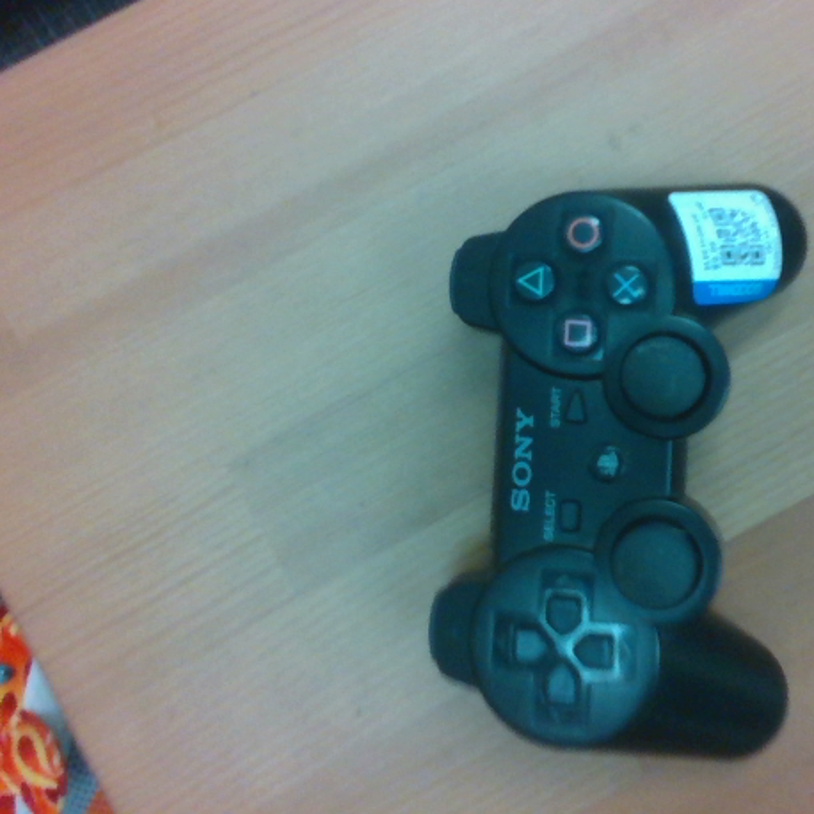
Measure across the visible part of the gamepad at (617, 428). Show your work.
True size ≈ 13.2 cm
Edges: (605, 744), (627, 190)
Apparent size = √((627 - 605)² + (744 - 190)²) = 554 px
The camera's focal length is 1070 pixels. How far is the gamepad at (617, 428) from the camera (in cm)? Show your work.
Depth = focal length × true size / apparent size = 1070 × 13.2 / 554 = 25.5 cm
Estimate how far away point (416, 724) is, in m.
0.295
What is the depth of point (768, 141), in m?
0.299
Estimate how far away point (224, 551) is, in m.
0.295
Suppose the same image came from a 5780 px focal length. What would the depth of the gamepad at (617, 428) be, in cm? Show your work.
Depth = focal length × true size / apparent size = 5780 × 13.2 / 554 = 137.7 cm
